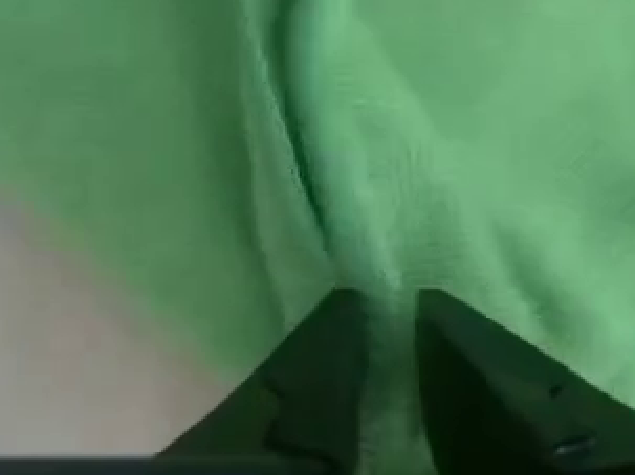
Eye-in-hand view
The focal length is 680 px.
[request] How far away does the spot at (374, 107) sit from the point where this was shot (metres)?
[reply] 0.124 metres from the camera.
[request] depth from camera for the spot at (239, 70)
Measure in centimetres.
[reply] It's roughly 12.4 centimetres from the lens.
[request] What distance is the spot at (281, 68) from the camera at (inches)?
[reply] Roughly 4.8 inches.
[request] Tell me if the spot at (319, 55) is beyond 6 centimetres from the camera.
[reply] Yes.
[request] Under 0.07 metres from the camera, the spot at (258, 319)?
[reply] No.
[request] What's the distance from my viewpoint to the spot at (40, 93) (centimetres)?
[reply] Roughly 12.3 centimetres from the viewpoint.
